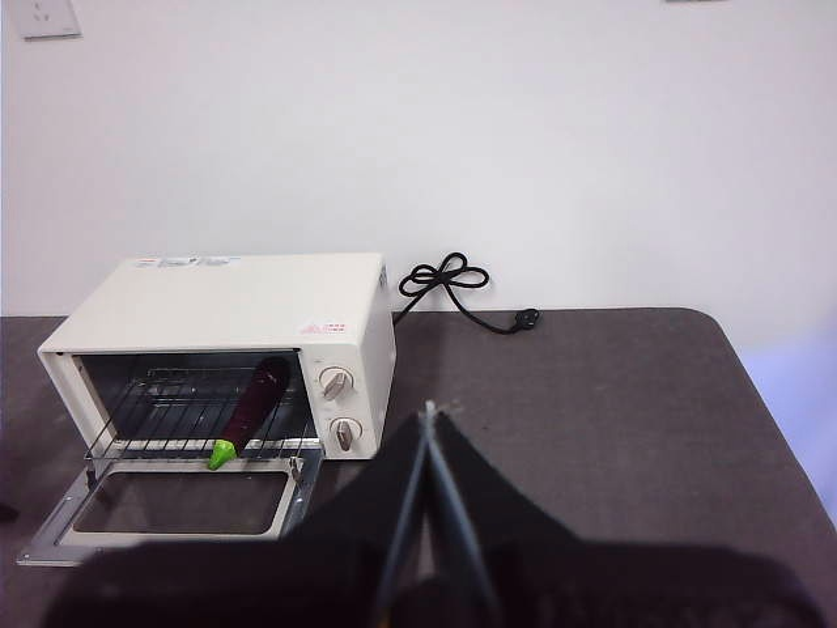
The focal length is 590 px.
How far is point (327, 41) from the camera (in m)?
0.820
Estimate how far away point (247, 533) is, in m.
0.671
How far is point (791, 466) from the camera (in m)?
0.718
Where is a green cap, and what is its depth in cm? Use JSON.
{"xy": [225, 450], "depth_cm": 64.3}
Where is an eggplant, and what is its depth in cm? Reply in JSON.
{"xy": [266, 389], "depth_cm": 70.1}
